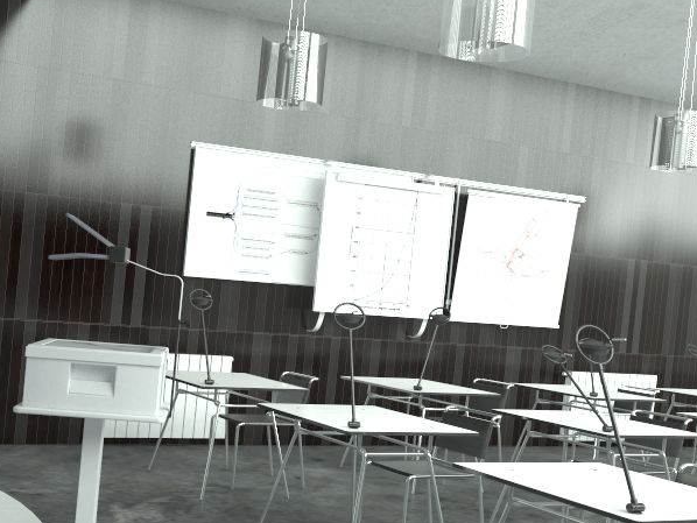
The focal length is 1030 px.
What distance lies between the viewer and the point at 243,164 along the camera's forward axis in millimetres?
7785

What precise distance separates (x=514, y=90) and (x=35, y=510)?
18.8 ft

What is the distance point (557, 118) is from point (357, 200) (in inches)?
92.0

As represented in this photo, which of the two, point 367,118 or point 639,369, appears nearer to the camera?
point 367,118

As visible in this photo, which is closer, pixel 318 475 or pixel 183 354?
pixel 318 475

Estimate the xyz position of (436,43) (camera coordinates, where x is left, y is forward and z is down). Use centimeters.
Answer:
(-70, 854, -176)

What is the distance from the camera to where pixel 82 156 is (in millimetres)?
7187

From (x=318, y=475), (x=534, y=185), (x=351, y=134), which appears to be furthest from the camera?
(x=534, y=185)

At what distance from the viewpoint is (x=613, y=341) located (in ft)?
32.1

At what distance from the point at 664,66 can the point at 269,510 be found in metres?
5.72

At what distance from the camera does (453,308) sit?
874 cm

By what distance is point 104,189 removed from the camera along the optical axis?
7265 millimetres

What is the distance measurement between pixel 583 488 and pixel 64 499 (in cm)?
309

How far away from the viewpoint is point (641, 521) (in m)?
3.01

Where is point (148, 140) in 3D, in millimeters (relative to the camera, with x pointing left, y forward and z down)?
(1450, 7442, -880)

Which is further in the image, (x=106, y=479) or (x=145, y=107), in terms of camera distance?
(x=145, y=107)

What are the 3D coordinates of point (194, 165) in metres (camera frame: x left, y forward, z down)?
(1.14, 7.57, -0.70)

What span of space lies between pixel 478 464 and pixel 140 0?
4903 mm

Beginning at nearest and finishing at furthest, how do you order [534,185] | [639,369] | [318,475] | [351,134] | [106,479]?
[106,479], [318,475], [351,134], [534,185], [639,369]

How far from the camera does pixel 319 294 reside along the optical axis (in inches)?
312

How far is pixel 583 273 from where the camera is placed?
9.56 metres

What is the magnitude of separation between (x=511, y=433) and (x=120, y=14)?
191 inches

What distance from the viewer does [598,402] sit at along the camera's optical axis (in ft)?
31.5
